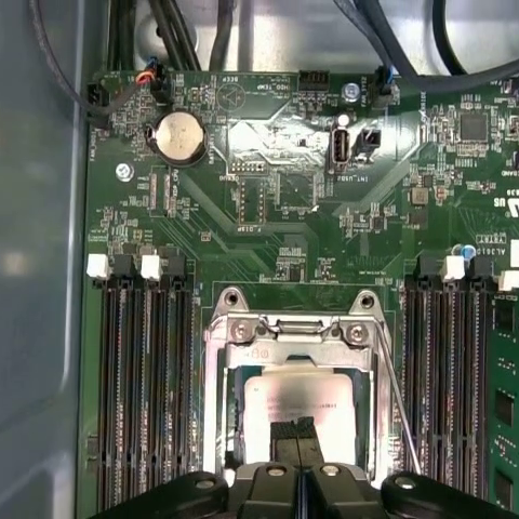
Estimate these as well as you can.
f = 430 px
the chip located at (471, 123) grip opening - 0.011 metres
camera depth of the chip located at (471, 123) - 0.179 metres
